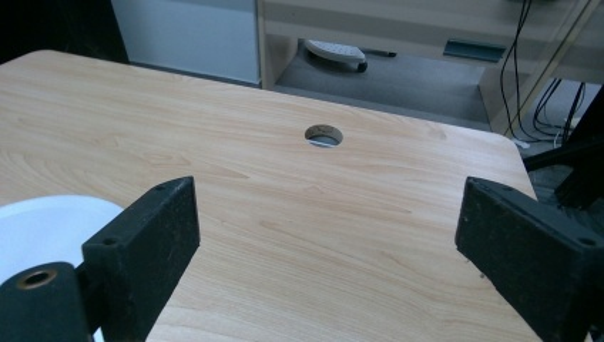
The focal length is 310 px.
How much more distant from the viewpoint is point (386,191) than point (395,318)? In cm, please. About 9.9 centimeters further away.
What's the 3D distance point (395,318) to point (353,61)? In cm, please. Around 177.4 centimeters, point to point.
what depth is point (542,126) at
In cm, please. Estimated at 155.3 centimeters.
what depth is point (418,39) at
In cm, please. Looks like 126.1 centimeters.
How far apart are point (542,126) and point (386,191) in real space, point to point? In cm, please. Around 167.5 centimeters, point to point.
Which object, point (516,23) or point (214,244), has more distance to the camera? It would be point (516,23).
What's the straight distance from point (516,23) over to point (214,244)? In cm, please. It comes to 136.2 centimeters.
